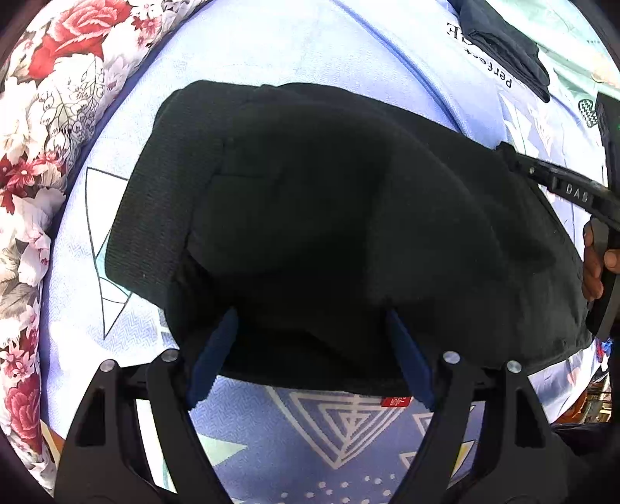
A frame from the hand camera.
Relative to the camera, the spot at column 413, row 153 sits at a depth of 119 millimetres.
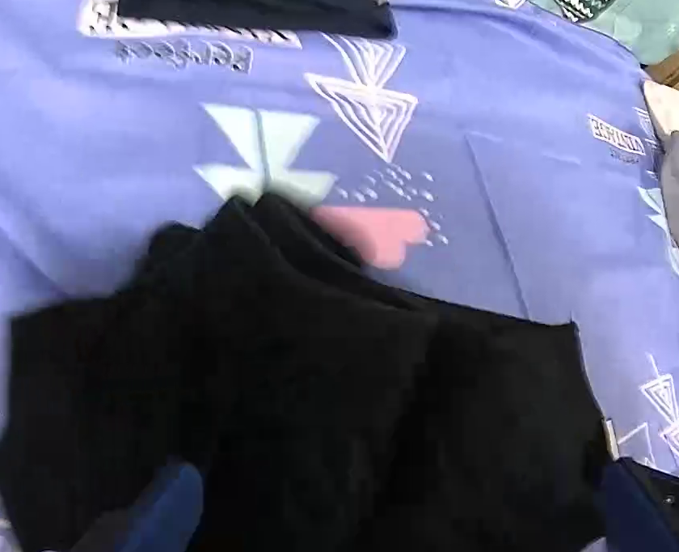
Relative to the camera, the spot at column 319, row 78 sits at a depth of 371 millimetres.
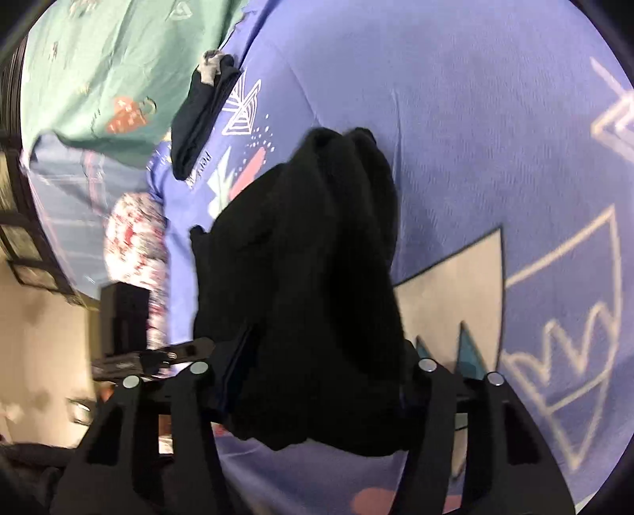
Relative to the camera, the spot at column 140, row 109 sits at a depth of 444 millimetres.
